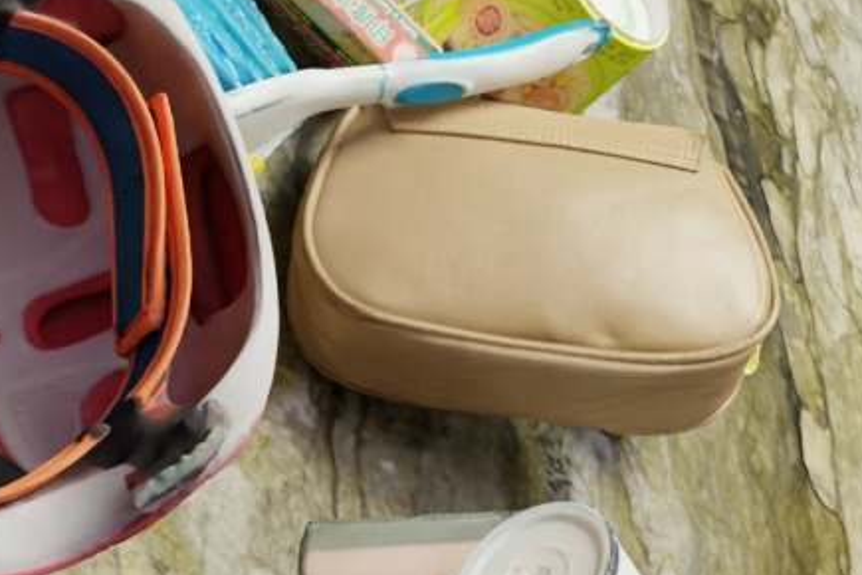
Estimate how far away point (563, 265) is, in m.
0.75
